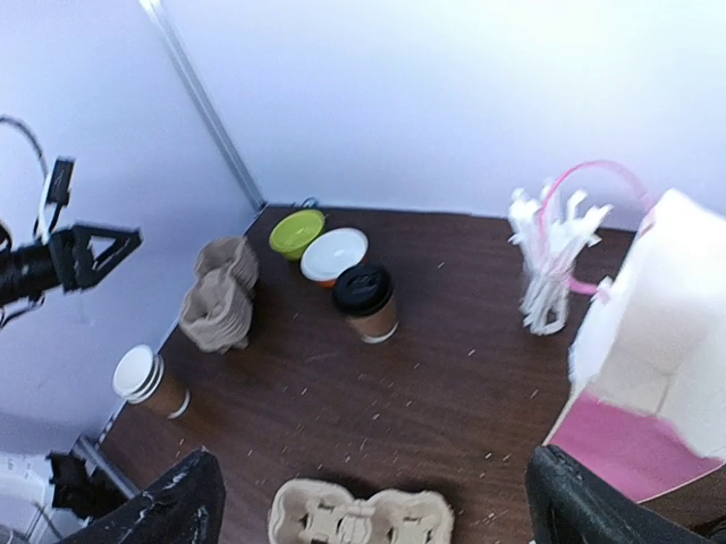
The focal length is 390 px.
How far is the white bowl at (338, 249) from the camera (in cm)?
68.0
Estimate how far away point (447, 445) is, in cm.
44.1
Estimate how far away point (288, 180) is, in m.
0.895
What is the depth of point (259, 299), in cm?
72.0
